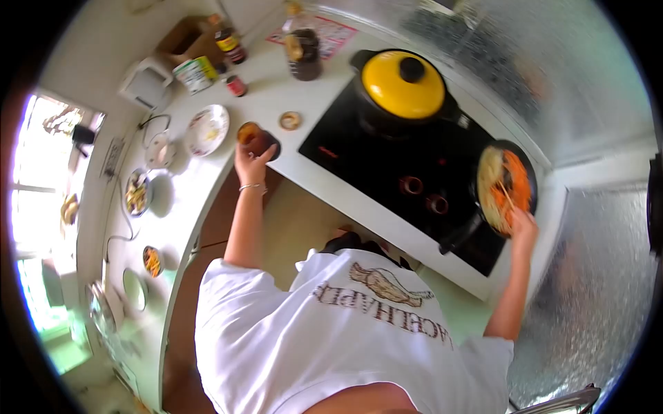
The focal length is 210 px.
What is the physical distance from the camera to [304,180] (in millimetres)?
553

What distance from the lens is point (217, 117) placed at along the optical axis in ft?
1.692

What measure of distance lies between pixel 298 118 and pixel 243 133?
0.224 metres

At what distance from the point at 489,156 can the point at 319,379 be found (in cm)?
60.3

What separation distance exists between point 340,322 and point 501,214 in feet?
1.721

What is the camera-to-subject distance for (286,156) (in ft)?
1.806

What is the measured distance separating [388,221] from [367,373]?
429mm

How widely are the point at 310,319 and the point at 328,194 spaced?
382mm

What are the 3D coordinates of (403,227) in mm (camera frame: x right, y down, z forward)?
(168, 56, 557)

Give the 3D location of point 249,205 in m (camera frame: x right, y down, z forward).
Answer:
(-0.177, -0.002, 0.383)

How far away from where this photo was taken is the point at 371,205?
555 millimetres

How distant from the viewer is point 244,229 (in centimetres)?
36.9

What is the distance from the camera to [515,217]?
33.6 centimetres

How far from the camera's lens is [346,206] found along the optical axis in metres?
0.554

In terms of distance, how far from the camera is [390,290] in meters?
0.324

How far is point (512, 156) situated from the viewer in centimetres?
46.8

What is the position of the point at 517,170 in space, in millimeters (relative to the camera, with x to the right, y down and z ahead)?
(524, -109, 468)

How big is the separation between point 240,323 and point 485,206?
0.583 metres
